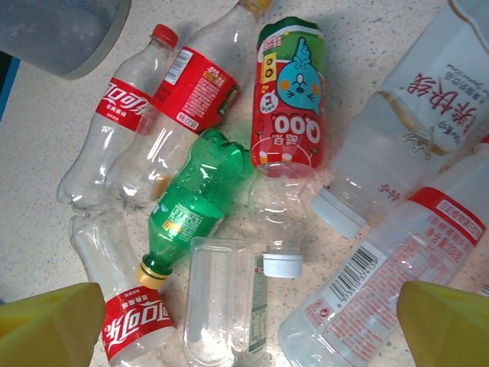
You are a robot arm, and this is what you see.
1. Compute the left/right, up/down and forward/back components of the move to the white bottle near x=413, y=124, in the hand frame. Give it in centimetres. Just the number. Count right and down and forward as positive.
[9.8, -2.8, 10.6]
2. Robot, how far forward along the gripper's axis is the red cap near x=162, y=32 from your fingertips in centimetres? Just the number.
32.4
3. Relative to the TCP, is the red cap near x=162, y=32 off to the right?
no
4. Looking at the wrist feed, should the fingers be moved up or down to point at the red cap near x=162, y=32?
up
5. Are the gripper fingertips closer than 10 cm to the green bottle near x=192, y=206?
no
